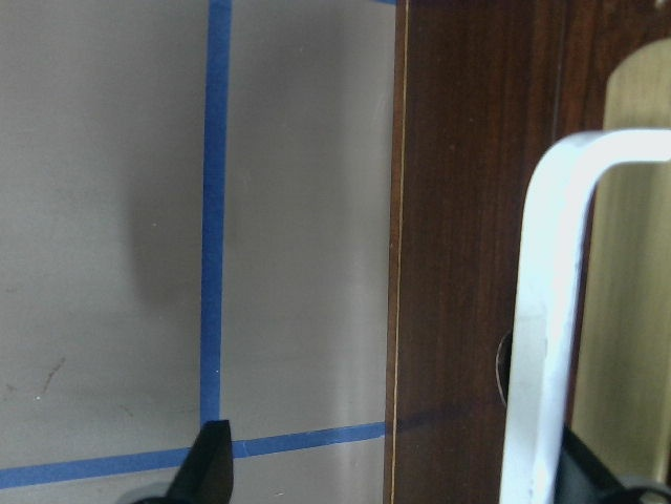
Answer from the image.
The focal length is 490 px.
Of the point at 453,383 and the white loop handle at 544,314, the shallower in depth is the white loop handle at 544,314.
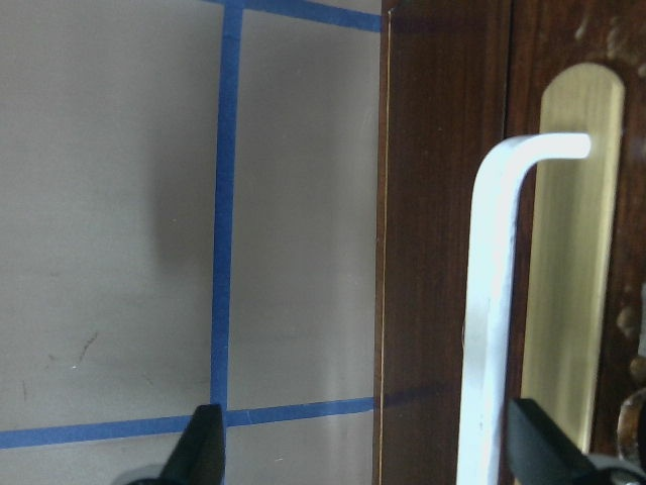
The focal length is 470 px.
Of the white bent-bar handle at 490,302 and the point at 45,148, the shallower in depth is the white bent-bar handle at 490,302.
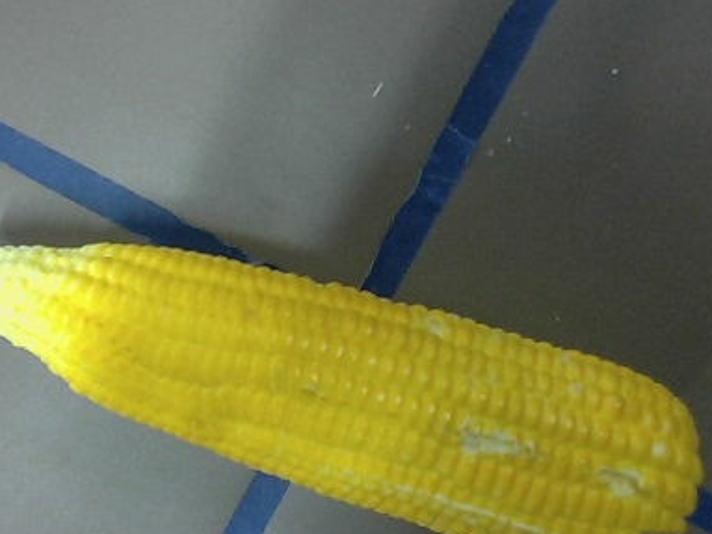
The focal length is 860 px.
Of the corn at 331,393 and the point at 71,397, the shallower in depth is the corn at 331,393.
